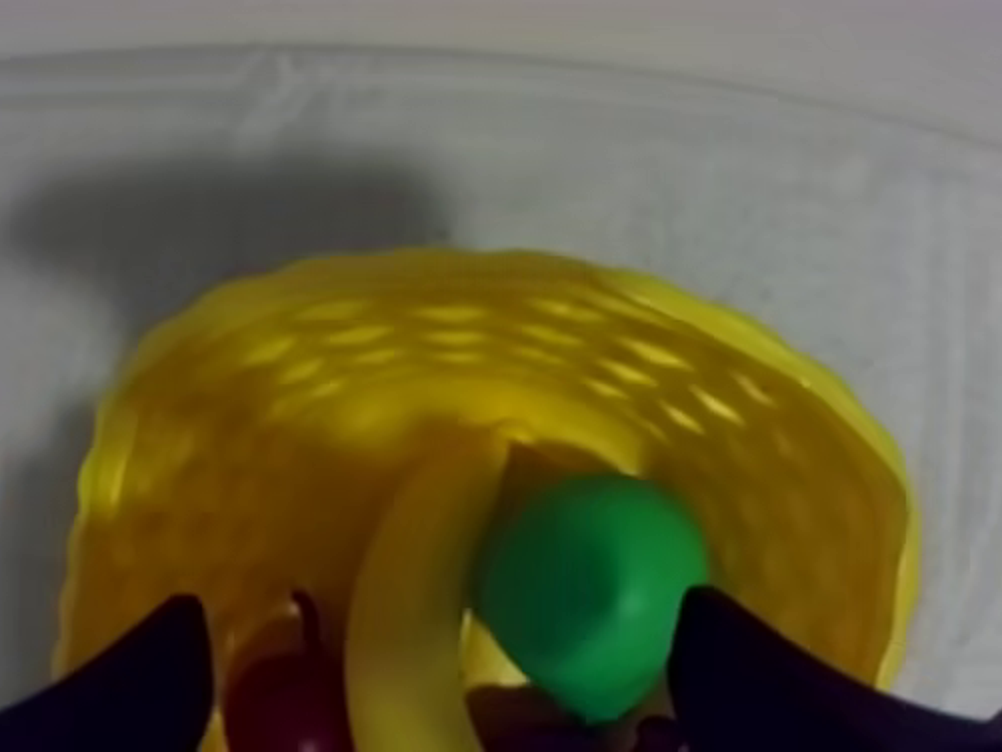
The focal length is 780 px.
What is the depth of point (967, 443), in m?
0.276
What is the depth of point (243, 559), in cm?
23.0
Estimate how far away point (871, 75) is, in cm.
27.9
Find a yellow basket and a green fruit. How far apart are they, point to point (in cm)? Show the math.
Yellow basket: pixel (219, 433), depth ≈ 20.4 cm
Green fruit: pixel (597, 561), depth ≈ 20.8 cm
Offset across the image ≈ 11.0 cm
Depth offset = 20.8 - 20.4 = 0.4 cm
Distance = sqrt(offset across the image^2 + depth offset^2) = sqrt(11.0^2 + 0.4^2) = 11.0 cm
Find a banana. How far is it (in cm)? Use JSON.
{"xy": [409, 599], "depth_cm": 22.2}
